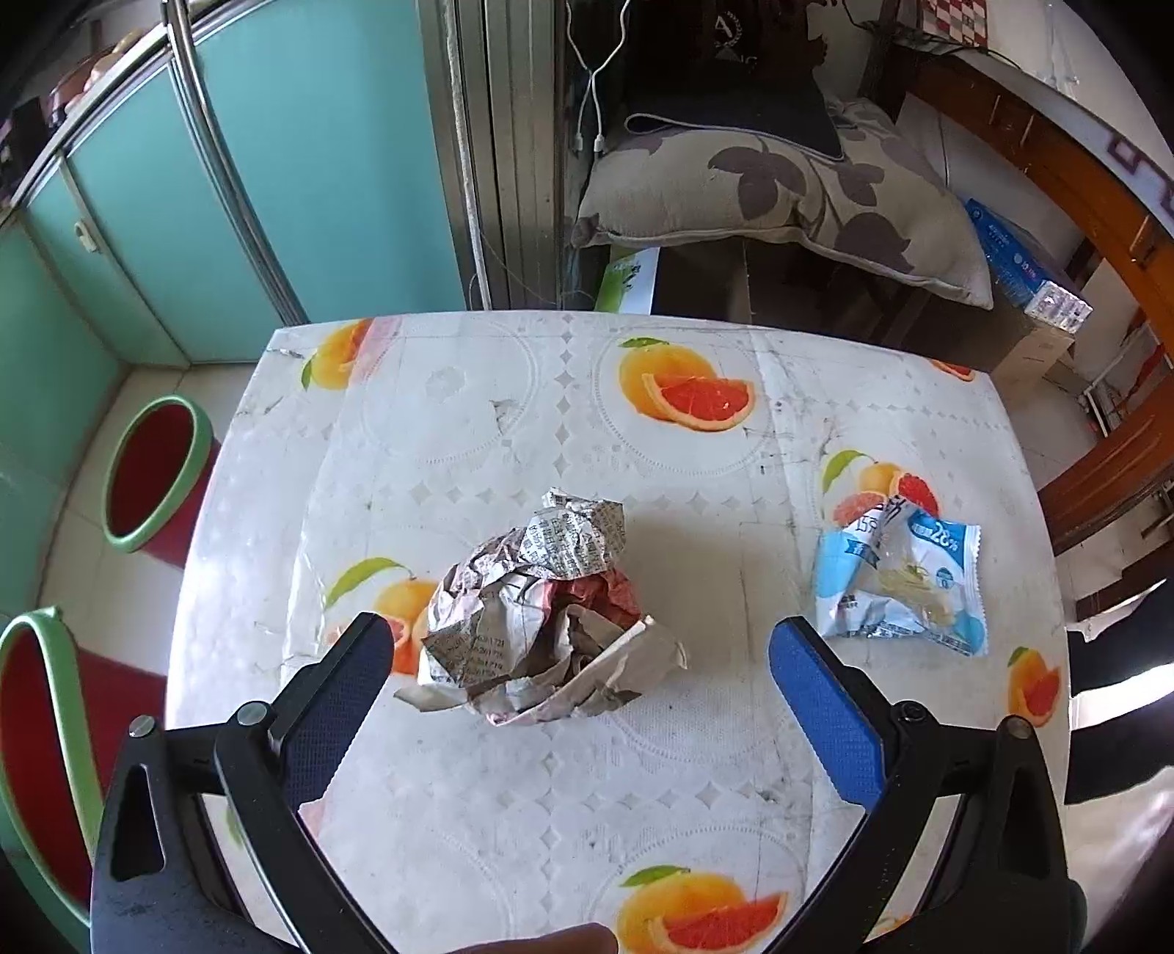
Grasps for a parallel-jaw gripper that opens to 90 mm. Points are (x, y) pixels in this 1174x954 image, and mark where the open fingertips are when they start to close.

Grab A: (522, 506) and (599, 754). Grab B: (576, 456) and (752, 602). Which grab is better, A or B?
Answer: A

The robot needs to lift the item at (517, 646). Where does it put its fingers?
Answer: [[492, 518], [556, 753]]

